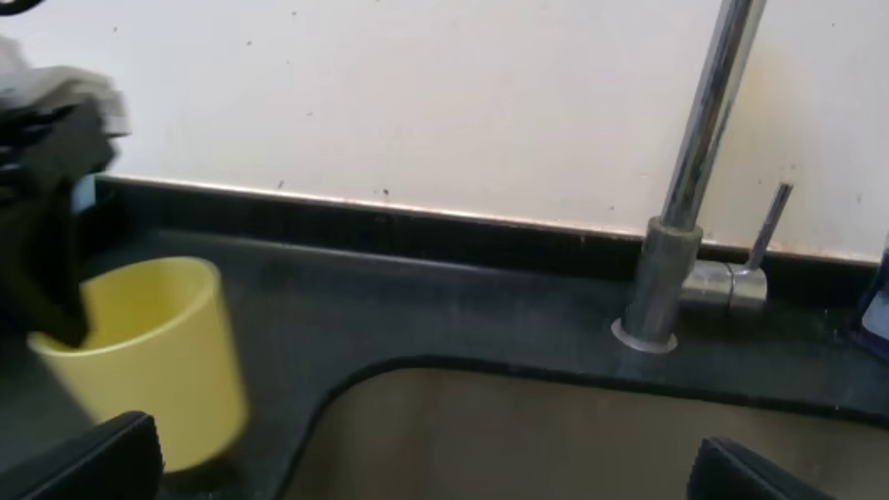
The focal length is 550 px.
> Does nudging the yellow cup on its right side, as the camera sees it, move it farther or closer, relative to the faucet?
Farther.
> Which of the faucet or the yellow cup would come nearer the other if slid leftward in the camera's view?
The faucet.
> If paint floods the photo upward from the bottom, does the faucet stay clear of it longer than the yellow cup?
Yes.
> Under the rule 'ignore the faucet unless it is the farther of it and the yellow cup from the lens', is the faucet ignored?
No.
